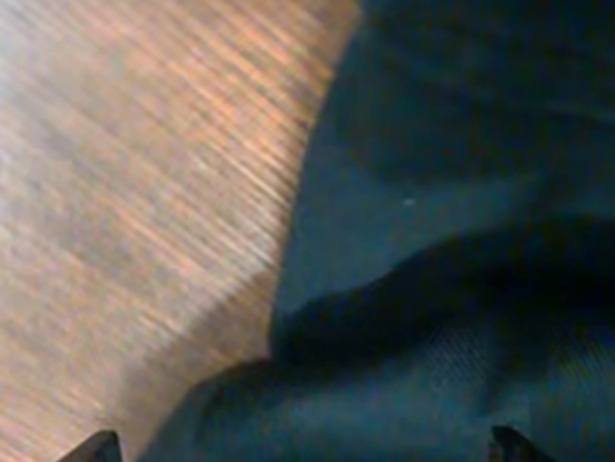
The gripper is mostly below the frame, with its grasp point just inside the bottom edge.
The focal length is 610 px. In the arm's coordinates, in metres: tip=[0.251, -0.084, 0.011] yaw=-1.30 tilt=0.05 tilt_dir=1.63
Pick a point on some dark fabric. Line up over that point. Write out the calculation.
Dark fabric: pixel (595, 258)
Going straight down, the gripper lands at: (307, 413)
Gap right in the picture ≈ 0.046 m
Gap up in the picture ≈ 0.030 m
Picture right, in the arm's axes = (cos(yaw), sin(yaw)) = (cos(-1.30), sin(-1.30)) = (0.267, -0.964)
Picture up, in the arm's axes = (-sin(yaw), cos(yaw)) = (0.964, 0.267)
Move = gap right × picture right + gap up × picture up = 0.046 × (0.267, -0.964) + 0.030 × (0.964, 0.267) = (0.041, -0.036) m
New position = tip + move = (0.251, -0.084) + (0.041, -0.036) = (0.292, -0.120) m
Length of the move = √(0.041² + (-0.036)²) = 0.055 m
Lined up before moving (within 0.02 m)? 0.055 ≥ 0.02, so no
